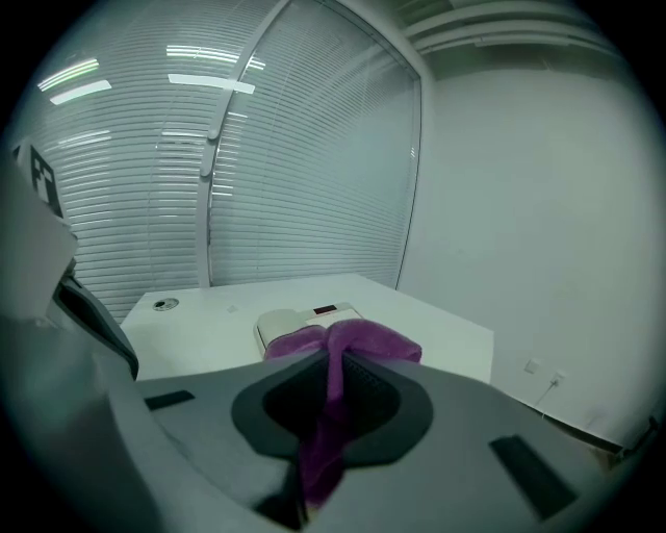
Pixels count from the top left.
(1) What is the distance between the camera and the spot at column 261, row 236?
A. 25.0 cm
B. 50.1 cm
C. 100.5 cm
D. 201.7 cm
Solution: B.
(2) what depth is the spot at column 287, row 158 at
A. 46.9 cm
B. 28.9 cm
Solution: A.
(3) Let me know the depth of the spot at column 303, row 131.
A. 28.9 cm
B. 46.4 cm
Solution: B.
(4) What is the depth value of the spot at column 279, row 229?
A. 250.6 cm
B. 115.3 cm
C. 53.0 cm
Solution: C.
(5) Where along the depth axis is the spot at column 394, row 285, counting from the camera?
A. 507.3 cm
B. 115.2 cm
C. 54.9 cm
D. 241.7 cm
Solution: B.
(6) Camera-to-spot at column 389, row 152 range?
A. 74.7 cm
B. 153.5 cm
C. 17.7 cm
D. 36.3 cm
Solution: A.
(7) What distance separates the spot at column 381, row 128 from the camera?
A. 32.8 cm
B. 134.0 cm
C. 66.3 cm
Solution: C.
